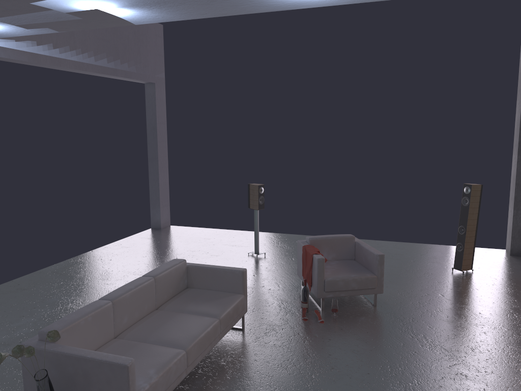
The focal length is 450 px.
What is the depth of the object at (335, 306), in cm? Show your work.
Endpoints: (334, 298), (334, 316)
Actual size: about 23.8 cm
Size in pixels = 316 - 298 = 18 px
Depth = focal length * actual size / size in pixels = 450 * 23.8 / 18 = 595.0 cm
